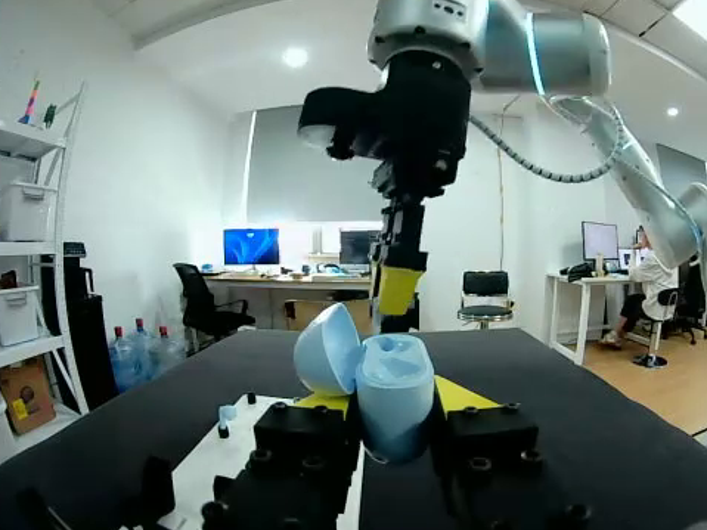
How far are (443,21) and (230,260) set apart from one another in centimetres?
302.0

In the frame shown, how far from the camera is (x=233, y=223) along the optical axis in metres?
3.121

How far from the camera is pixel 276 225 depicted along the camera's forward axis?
3.053 meters

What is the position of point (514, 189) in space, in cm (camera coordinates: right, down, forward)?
(154.5, -73.9, 266.8)

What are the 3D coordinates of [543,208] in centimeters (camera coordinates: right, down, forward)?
(171.9, -51.7, 241.9)

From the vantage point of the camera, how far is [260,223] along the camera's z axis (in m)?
3.079

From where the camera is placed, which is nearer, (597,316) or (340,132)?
(340,132)

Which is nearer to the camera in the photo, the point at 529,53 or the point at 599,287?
the point at 529,53

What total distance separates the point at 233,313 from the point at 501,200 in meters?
2.563

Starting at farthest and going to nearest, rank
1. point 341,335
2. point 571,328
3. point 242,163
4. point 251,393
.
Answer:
point 242,163
point 571,328
point 251,393
point 341,335

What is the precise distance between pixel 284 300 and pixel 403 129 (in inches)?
106.40

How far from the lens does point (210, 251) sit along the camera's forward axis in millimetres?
2944

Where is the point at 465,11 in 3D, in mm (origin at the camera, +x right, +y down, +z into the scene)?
(74, -185, 159)

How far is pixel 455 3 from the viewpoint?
0.513ft

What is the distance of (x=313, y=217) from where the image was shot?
3001 mm

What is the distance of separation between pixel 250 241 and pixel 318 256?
0.684 meters

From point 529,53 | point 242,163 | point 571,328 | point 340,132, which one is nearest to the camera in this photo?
point 340,132

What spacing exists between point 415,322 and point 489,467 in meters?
2.568

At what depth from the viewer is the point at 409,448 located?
90mm

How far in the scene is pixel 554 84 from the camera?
21.6 cm

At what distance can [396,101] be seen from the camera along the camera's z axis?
0.176 metres

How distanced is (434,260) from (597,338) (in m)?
1.850

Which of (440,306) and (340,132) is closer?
(340,132)
